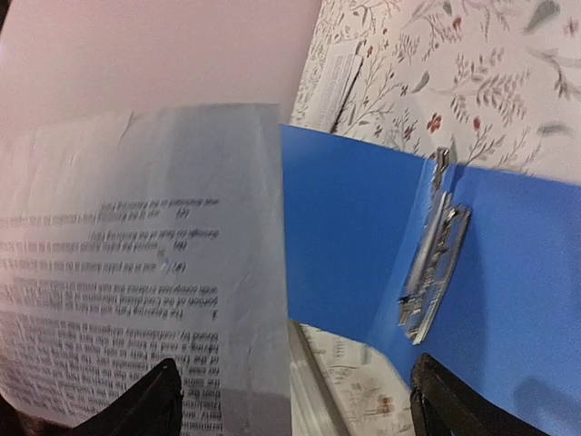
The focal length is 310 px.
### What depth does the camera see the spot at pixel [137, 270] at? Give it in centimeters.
About 11.3cm

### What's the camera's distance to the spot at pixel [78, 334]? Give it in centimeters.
About 10.3cm

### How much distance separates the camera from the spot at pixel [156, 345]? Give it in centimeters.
About 10.4cm

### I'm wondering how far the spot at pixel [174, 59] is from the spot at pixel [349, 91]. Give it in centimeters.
About 52.4cm

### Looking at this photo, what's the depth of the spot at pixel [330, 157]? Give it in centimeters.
About 23.7cm

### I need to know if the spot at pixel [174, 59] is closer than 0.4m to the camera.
No

